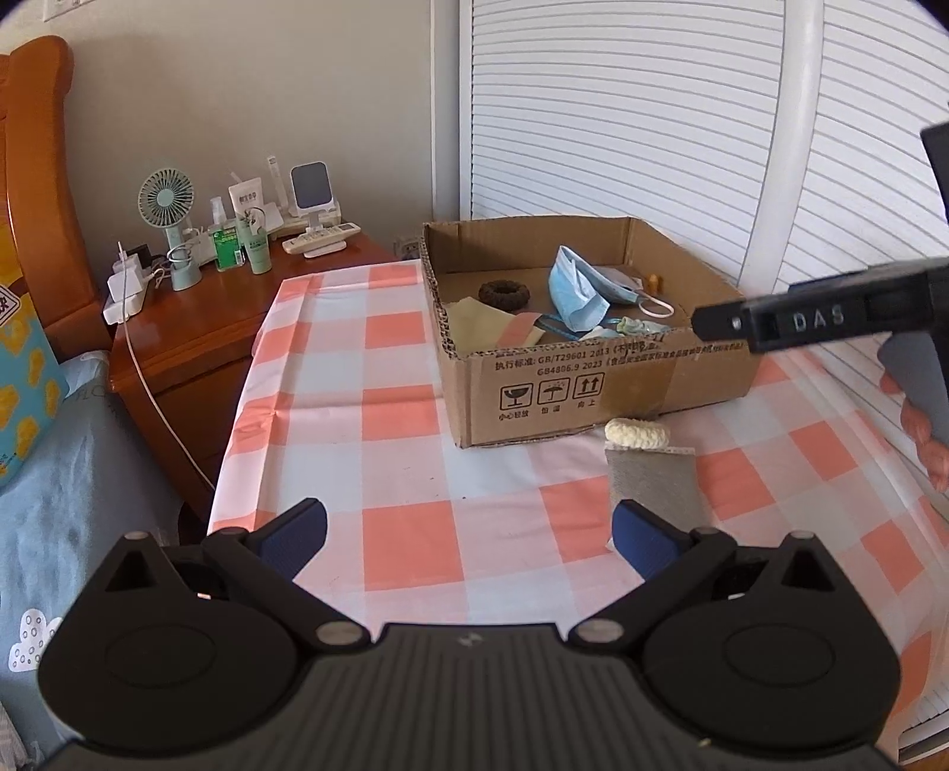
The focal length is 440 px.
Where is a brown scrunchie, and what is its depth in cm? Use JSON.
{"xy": [505, 295], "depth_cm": 38.8}
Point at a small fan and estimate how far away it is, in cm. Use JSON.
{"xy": [166, 196], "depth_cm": 52.9}
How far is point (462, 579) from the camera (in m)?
0.22
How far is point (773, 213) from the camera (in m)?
0.40
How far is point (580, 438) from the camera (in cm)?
29.5
